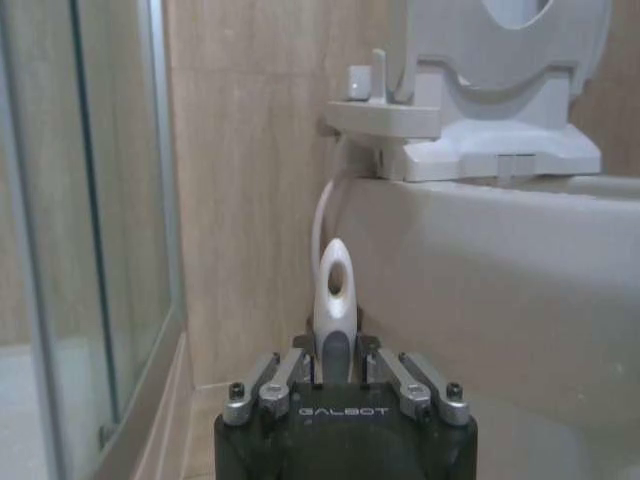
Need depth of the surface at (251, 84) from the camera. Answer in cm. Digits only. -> 79.2
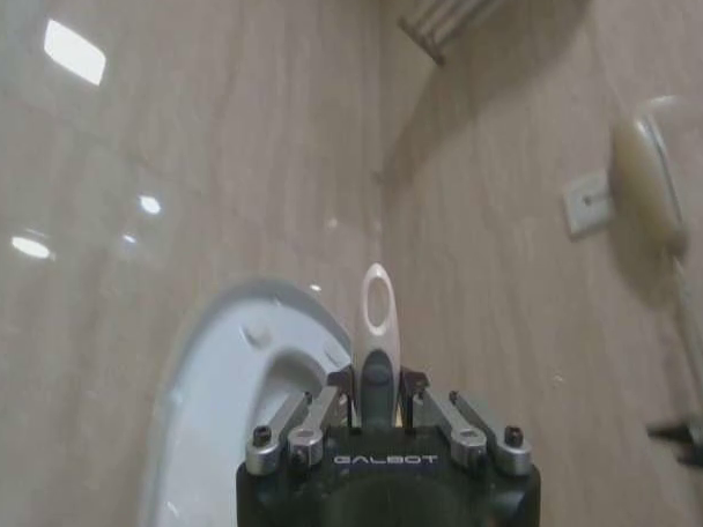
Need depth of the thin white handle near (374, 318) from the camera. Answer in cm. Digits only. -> 19.4
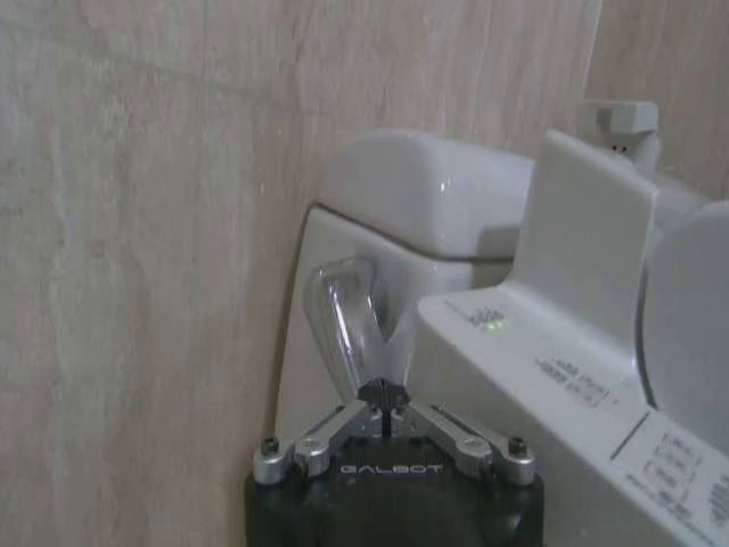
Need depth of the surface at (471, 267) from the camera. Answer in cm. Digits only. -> 25.9
